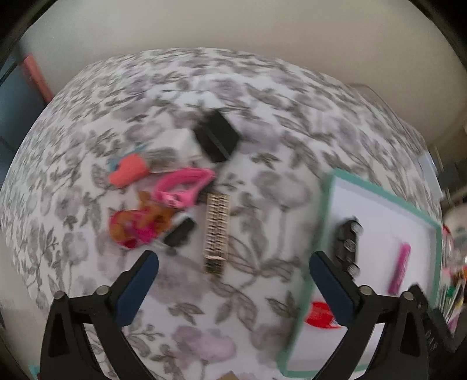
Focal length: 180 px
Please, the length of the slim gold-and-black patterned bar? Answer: 8.2 centimeters
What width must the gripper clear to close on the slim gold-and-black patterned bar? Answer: 2.3 centimeters
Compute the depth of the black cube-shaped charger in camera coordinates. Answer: 18.1 centimeters
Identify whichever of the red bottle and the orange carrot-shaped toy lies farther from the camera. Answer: the orange carrot-shaped toy
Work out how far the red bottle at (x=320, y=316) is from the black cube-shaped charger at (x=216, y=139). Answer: 21.0 centimeters
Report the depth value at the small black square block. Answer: 17.1 centimeters
